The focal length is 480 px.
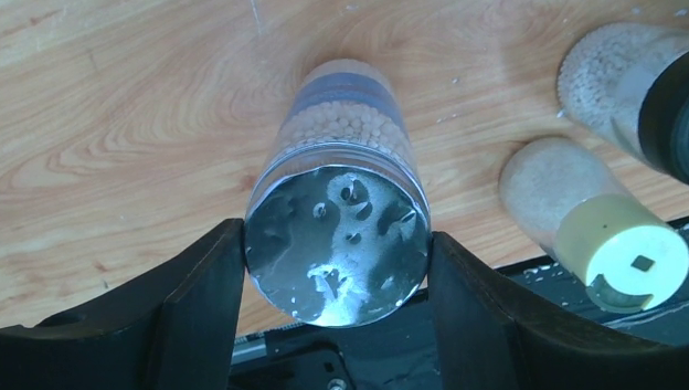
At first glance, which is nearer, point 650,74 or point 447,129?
point 650,74

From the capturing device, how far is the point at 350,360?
0.373 metres

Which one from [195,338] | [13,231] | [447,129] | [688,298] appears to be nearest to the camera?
[195,338]

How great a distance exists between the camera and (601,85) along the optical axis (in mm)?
243

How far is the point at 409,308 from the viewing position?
0.356 meters

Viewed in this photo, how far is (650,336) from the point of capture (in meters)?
0.362

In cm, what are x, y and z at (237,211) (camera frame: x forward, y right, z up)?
(32.2, -7.2, -1.1)

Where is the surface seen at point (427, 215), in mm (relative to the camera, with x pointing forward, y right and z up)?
(140, 24, -6)

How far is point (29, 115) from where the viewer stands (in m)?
0.293

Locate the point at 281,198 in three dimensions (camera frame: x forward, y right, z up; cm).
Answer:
(13.5, -1.8, -0.1)

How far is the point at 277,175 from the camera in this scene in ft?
0.453

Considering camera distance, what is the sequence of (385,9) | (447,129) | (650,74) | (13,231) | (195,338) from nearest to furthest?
1. (195,338)
2. (650,74)
3. (385,9)
4. (447,129)
5. (13,231)

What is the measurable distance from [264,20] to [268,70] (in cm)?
2.9

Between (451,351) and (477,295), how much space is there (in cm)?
2.7

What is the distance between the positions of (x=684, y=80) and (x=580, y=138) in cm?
11.6

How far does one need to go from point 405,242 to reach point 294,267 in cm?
3.4

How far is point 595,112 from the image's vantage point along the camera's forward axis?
0.819ft

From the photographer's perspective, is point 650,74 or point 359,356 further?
point 359,356

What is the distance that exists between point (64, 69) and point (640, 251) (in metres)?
0.324

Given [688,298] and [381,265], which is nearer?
[381,265]

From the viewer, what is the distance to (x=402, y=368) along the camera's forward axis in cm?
37.4

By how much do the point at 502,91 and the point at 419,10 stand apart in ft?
0.234

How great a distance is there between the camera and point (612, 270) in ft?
0.706
